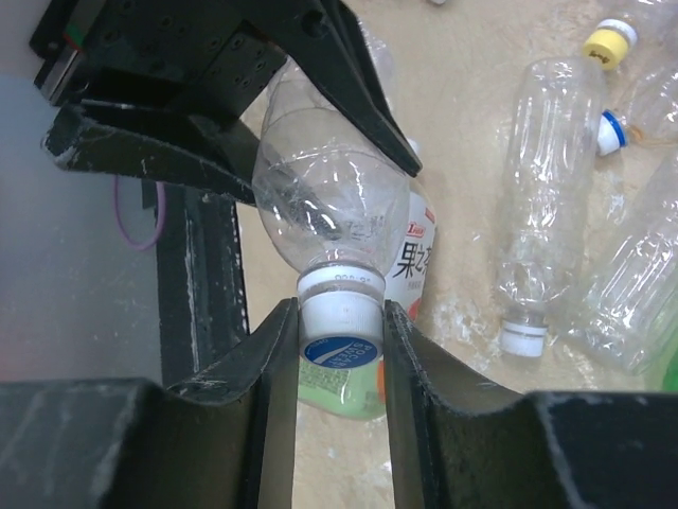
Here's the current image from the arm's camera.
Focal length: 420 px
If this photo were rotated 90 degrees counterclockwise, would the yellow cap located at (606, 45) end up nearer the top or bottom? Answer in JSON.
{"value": "top"}

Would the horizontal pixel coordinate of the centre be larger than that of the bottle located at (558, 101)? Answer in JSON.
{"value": "no"}

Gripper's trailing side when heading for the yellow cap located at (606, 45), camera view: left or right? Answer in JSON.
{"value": "left"}

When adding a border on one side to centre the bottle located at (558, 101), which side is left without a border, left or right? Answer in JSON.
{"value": "left"}

